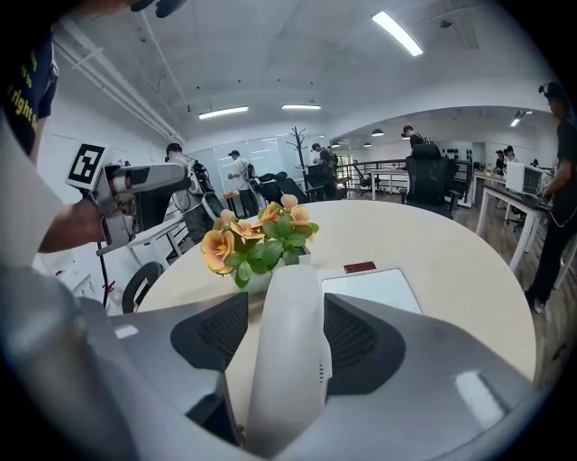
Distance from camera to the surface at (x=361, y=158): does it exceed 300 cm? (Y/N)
Y
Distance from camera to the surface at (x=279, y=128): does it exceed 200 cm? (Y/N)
Y
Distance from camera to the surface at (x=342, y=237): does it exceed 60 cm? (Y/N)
N
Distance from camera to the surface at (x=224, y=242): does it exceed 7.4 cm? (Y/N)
Y
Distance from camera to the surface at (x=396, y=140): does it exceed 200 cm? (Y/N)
Y
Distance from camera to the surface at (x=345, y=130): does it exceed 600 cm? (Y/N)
N
